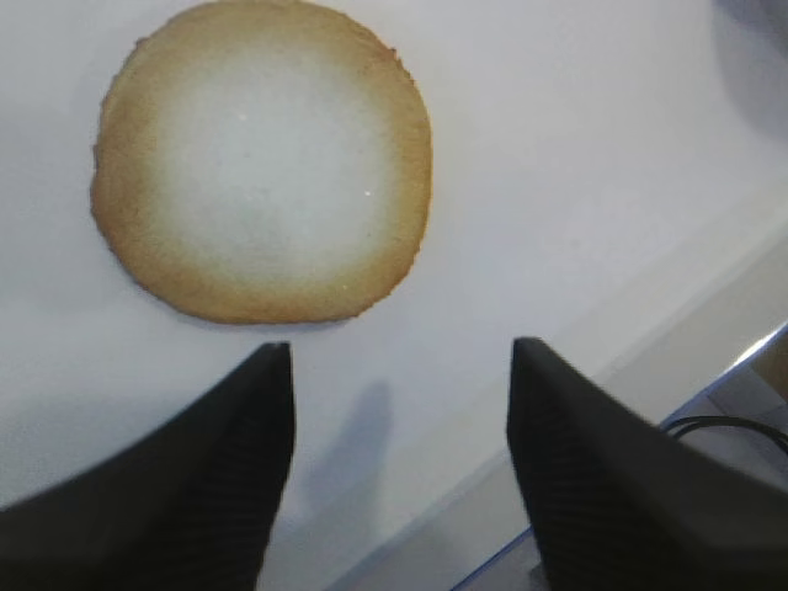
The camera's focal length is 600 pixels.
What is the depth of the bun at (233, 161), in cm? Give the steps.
Actual span ≈ 9.4 cm
Endpoints: (95, 161), (432, 161)
Apparent span = 432 − 95 = 337 px
Distance = focal length × actual span / apparent span = 600 × 9.4 / 337 = 16.7 cm
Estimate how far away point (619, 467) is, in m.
0.07
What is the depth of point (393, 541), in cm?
22.5
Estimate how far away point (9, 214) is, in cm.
17.9
